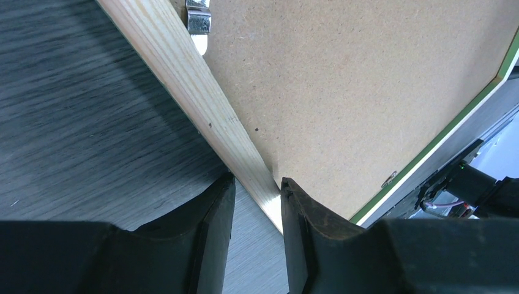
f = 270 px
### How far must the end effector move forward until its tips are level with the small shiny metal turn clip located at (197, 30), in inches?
0.5 inches more.

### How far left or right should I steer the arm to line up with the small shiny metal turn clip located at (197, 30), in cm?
2.0 centimetres to the left, roughly.

